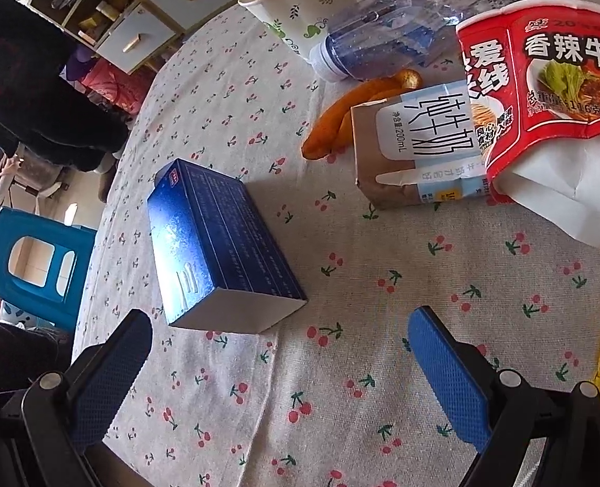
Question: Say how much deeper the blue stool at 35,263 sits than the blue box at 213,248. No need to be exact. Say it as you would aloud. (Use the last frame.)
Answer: one hundred seventy-five centimetres

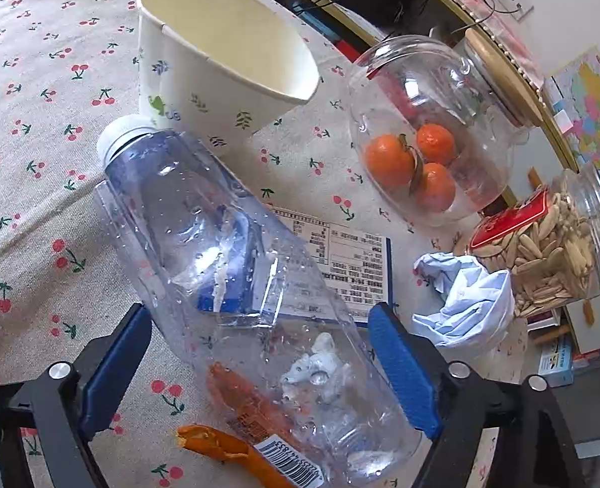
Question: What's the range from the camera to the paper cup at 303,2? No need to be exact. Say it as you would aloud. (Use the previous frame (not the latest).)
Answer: seventeen centimetres

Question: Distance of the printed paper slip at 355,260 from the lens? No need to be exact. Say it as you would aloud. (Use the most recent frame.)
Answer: eighteen centimetres

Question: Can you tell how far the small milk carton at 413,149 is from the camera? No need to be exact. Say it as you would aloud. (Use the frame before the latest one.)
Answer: fourteen centimetres

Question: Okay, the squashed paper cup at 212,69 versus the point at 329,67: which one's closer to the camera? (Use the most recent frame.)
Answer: the squashed paper cup at 212,69

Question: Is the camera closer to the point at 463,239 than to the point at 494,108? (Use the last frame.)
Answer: no

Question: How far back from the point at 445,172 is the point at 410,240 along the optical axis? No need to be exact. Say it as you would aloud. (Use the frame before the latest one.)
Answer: two centimetres

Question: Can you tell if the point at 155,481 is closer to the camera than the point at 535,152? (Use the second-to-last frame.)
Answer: no

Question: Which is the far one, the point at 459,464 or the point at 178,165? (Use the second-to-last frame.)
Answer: the point at 178,165

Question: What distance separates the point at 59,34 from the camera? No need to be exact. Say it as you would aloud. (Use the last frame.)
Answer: fifteen centimetres

